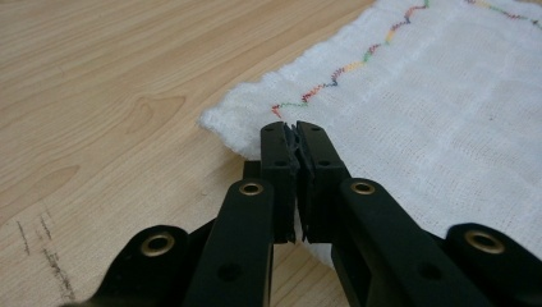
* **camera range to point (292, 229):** 84 millimeters
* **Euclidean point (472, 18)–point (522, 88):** 72 millimeters
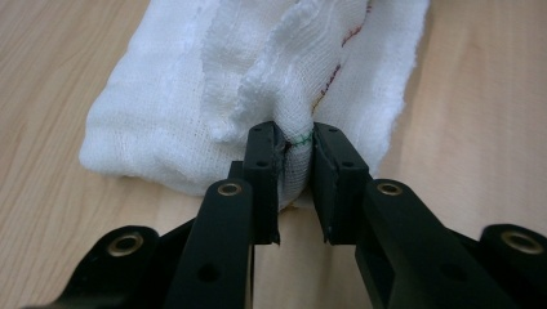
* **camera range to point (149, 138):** 111 millimeters
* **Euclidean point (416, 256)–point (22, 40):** 278 millimeters
